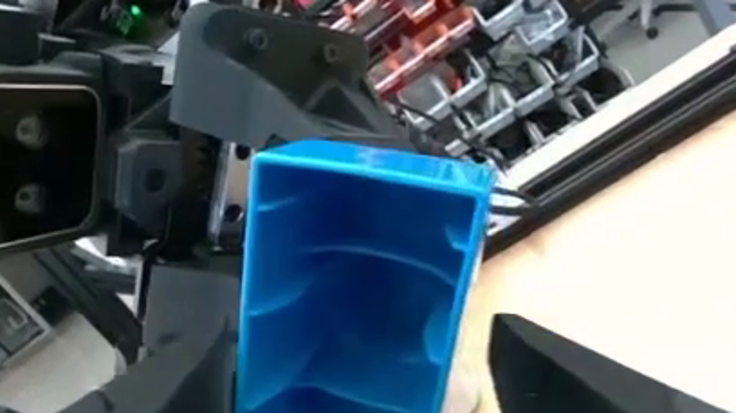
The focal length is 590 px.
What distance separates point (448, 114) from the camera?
87.37 inches

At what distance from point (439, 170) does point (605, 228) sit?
1.558 ft

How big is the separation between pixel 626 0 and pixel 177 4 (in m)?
3.755

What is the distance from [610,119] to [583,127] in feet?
0.141

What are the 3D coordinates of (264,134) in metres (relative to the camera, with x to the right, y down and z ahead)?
(-0.026, -0.017, 0.141)

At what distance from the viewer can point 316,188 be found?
0.342ft

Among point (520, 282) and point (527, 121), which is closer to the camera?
point (520, 282)

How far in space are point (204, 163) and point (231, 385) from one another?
0.298 feet

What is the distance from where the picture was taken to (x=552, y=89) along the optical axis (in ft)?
6.867

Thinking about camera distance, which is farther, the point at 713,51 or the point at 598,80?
the point at 598,80

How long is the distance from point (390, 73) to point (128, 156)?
2.105 metres

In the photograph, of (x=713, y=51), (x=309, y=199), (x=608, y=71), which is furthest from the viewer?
(x=608, y=71)

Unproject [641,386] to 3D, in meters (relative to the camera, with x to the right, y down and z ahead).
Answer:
(0.034, 0.023, 0.077)

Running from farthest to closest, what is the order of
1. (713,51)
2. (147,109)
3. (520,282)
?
(713,51) > (520,282) > (147,109)

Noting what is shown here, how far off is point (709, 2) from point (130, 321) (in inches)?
98.59

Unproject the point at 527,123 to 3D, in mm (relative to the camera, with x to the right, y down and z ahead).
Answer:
(566, -296, 2195)

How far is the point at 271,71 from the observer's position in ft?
0.496

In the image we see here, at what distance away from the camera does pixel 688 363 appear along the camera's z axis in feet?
1.172

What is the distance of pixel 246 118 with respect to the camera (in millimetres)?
141

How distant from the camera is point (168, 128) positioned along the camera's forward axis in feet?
0.551

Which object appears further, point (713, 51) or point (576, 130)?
point (576, 130)

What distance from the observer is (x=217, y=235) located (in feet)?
0.577

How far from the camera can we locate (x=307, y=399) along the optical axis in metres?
0.113
